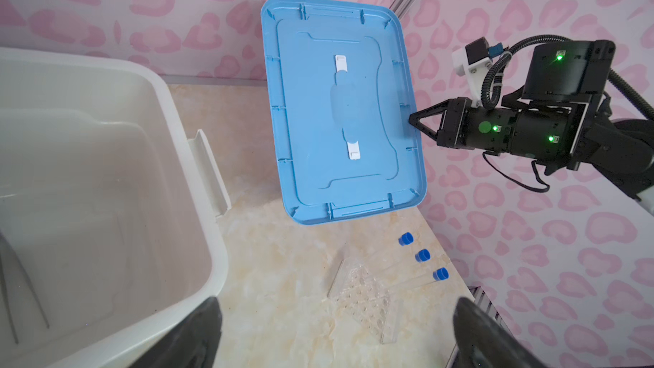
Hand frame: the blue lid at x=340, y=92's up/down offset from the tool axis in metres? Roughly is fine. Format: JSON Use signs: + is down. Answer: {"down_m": -0.02}
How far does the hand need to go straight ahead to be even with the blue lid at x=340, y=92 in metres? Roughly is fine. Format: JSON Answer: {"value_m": 0.35}
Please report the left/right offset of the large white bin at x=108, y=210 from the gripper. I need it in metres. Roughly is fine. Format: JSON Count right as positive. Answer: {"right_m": -0.29}
